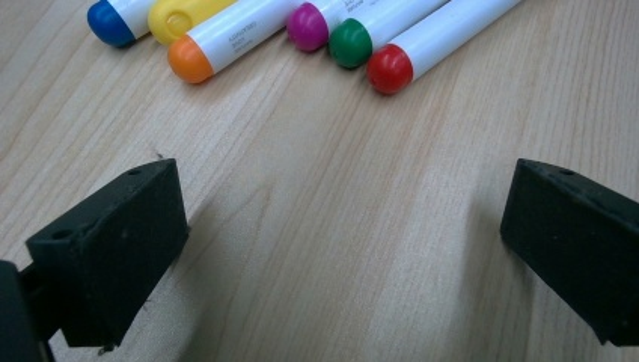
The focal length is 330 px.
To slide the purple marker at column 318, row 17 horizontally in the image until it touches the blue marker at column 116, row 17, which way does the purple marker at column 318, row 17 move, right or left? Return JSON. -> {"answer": "left"}
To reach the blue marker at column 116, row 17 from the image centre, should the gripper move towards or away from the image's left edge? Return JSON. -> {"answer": "towards"}
